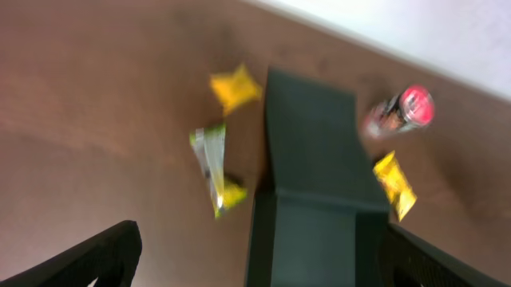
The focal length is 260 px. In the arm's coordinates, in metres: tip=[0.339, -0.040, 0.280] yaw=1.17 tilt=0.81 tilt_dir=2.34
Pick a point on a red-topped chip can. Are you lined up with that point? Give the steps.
Red-topped chip can: at (403, 114)
Where the gripper would land if lowered straight down: (174, 219)
Error right in the picture ≈ 0.357 m
Error up in the picture ≈ 0.181 m
Picture right, in the arm's axes = (cos(yaw), sin(yaw)) = (cos(1.17), sin(1.17)) = (0.390, 0.921)
Picture up, in the arm's axes = (-sin(yaw), cos(yaw)) = (-0.921, 0.390)
Move = error right × picture right + error up × picture up = 0.357 × (0.390, 0.921) + 0.181 × (-0.921, 0.390) = (-0.027, 0.399) m
New position = tip + move = (0.339, -0.040) + (-0.027, 0.399) = (0.312, 0.359) m
Distance to move = √((-0.027)² + 0.399²) = 0.400 m
Lined up (within 0.02 m)? 0.400 ≥ 0.02, so no
